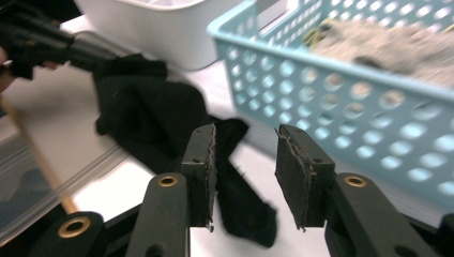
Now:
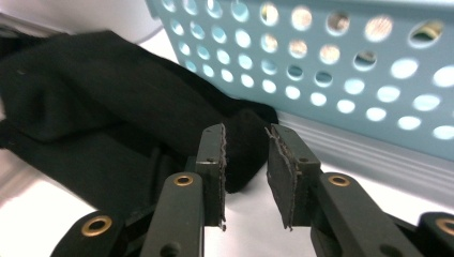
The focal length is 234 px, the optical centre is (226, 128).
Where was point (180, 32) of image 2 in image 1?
[236, 74]
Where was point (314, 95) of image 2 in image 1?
[339, 139]
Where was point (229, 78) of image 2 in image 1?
[269, 114]
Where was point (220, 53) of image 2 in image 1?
[265, 94]
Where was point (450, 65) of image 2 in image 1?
[449, 134]
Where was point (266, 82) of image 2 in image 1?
[300, 122]
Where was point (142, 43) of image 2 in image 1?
[199, 71]
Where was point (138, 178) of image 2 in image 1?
hidden
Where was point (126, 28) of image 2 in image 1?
[189, 59]
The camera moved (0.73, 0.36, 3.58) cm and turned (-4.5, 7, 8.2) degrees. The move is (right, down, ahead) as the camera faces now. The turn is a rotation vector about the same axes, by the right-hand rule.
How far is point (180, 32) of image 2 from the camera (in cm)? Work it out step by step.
In image 1: (236, 74)
Lens distortion: small
Corrected for the turn = (236, 74) rotated by (4.5, -7, -8.2) degrees = (198, 55)
Shift in y = 55 - 32 = 23 px
Pixels from centre = 55 - 128 = -73 px
Depth = (focal length * move down - pixels from centre * move ahead) / shift = (234 * 0.36 - (-73) * 3.58) / 23 = (84.24 - (-261.34)) / 23 = 345.58 / 23 = 15.0 cm
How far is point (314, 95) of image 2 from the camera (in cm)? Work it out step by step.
In image 1: (339, 139)
Lens distortion: small
Corrected for the turn = (339, 139) rotated by (4.5, -7, -8.2) degrees = (305, 107)
Shift in y = 107 - 95 = 12 px
Pixels from centre = 107 - 128 = -21 px
Depth = (focal length * move down - pixels from centre * move ahead) / shift = (234 * 0.36 - (-21) * 3.58) / 12 = (84.24 - (-75.18)) / 12 = 159.42 / 12 = 13.3 cm
